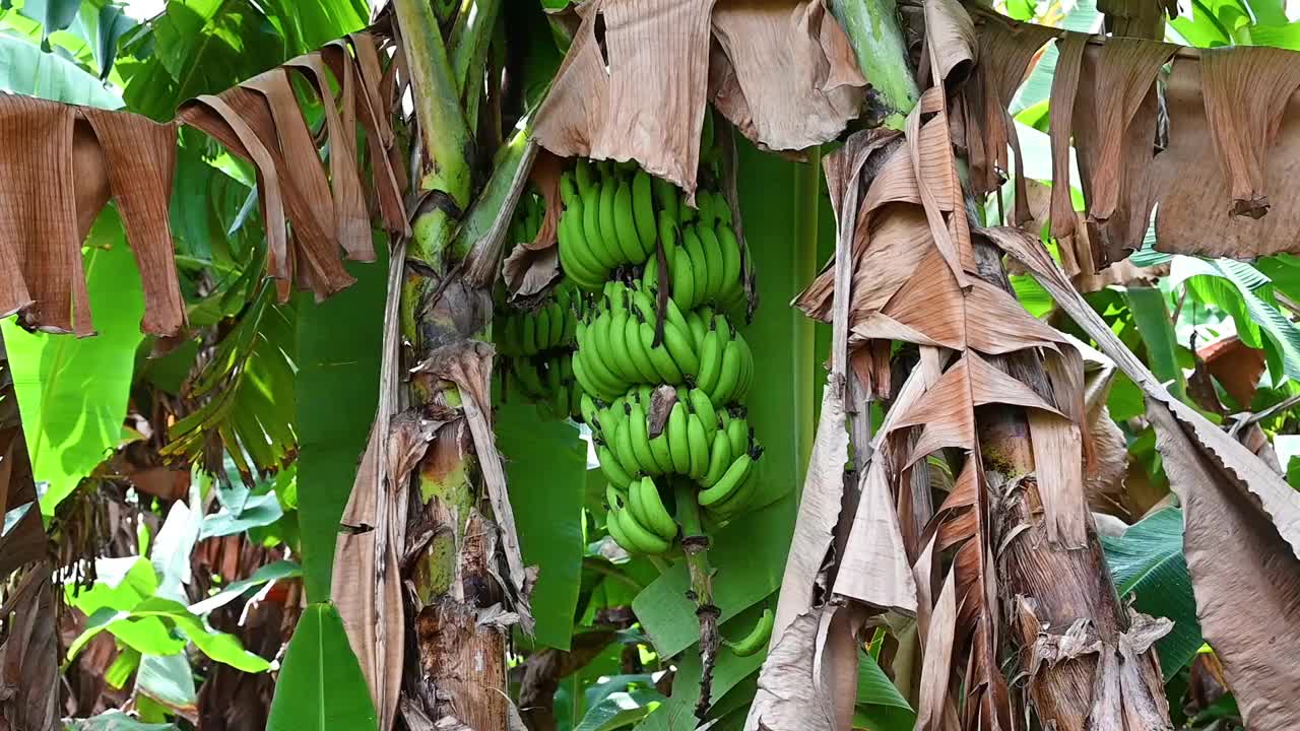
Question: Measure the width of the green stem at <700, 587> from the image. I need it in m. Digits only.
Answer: 0.04

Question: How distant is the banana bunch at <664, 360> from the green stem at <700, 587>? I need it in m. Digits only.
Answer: 0.40

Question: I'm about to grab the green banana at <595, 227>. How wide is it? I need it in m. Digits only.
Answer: 0.03

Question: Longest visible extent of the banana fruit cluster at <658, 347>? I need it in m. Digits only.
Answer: 0.67

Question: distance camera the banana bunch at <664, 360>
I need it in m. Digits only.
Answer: 3.08

